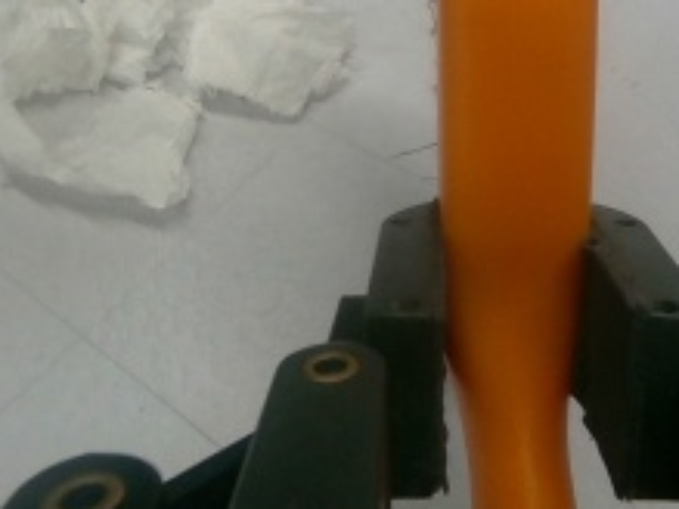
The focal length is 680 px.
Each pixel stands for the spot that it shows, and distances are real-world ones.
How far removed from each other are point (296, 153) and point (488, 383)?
0.438 feet

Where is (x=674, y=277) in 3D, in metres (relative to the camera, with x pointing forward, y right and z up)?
(0.078, 0.041, -0.003)

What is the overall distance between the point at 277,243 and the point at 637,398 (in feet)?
0.440

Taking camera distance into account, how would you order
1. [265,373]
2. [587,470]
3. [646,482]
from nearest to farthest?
[646,482] → [587,470] → [265,373]

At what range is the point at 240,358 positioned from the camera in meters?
0.178

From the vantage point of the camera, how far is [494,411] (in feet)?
0.310

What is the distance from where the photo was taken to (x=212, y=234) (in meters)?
0.201

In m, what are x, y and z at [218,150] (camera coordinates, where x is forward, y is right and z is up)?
(0.219, -0.037, 0.033)

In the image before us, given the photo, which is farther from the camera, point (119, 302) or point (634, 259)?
point (119, 302)

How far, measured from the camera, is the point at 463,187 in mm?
90

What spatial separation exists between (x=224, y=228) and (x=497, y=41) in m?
0.130

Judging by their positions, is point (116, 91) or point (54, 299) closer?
point (54, 299)

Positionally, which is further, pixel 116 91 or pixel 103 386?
pixel 116 91

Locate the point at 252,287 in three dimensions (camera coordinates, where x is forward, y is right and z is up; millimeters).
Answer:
(189, -23, -9)

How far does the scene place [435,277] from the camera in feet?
0.277

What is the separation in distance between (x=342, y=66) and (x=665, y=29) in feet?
0.373

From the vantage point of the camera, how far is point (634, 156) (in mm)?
191

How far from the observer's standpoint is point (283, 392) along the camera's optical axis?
0.231ft

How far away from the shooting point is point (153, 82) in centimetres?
24.0

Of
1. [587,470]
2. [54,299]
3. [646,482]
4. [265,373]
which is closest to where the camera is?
[646,482]

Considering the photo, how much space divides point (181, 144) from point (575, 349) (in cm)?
16.1

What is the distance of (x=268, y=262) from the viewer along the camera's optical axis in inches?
7.59

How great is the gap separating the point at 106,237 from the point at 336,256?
6.8 cm
